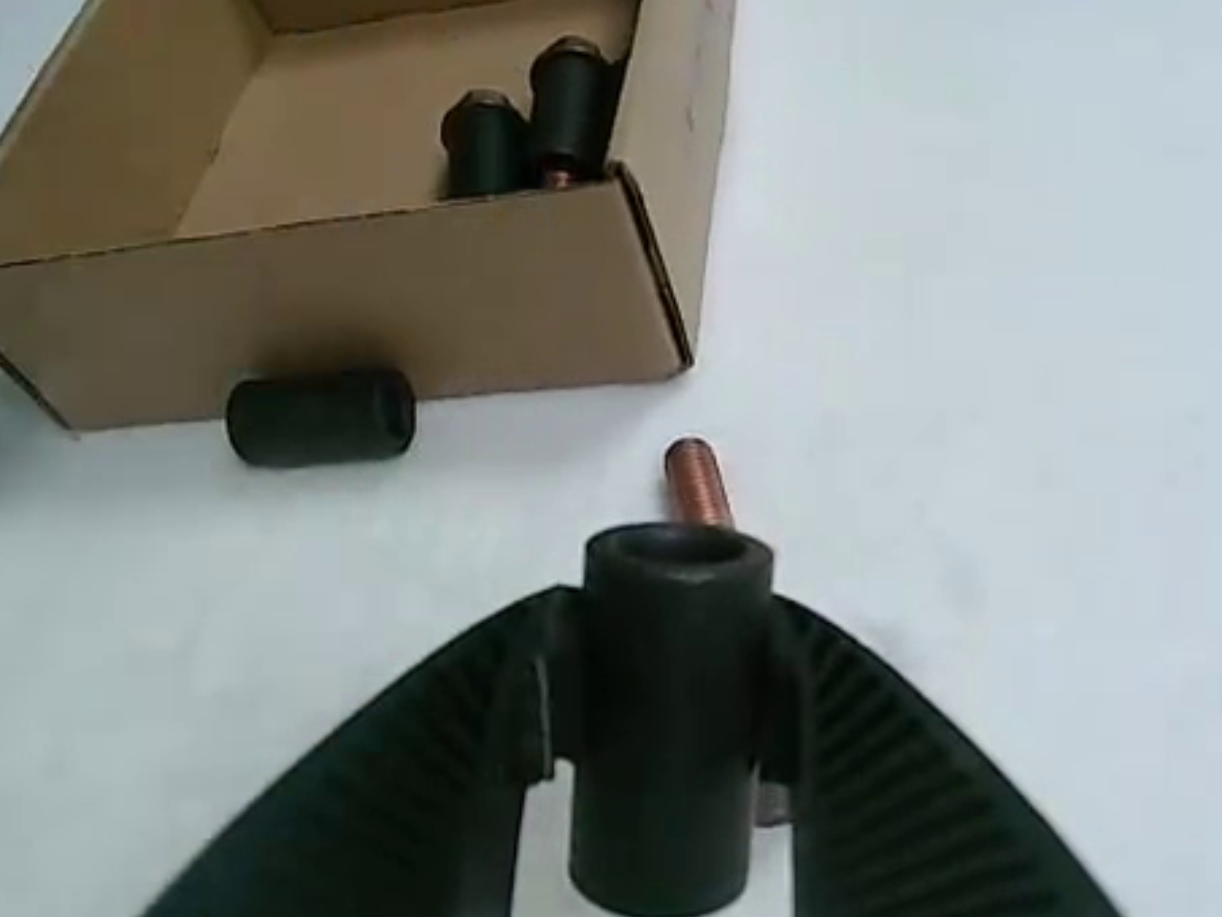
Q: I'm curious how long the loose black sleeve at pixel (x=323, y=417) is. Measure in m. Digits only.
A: 0.038
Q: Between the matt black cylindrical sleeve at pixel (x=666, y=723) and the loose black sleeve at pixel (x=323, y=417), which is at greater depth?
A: loose black sleeve
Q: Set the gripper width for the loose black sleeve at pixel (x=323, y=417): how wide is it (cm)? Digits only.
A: 2.0
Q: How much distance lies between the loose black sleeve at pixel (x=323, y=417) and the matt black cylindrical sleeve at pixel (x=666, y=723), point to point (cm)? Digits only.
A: 14.5
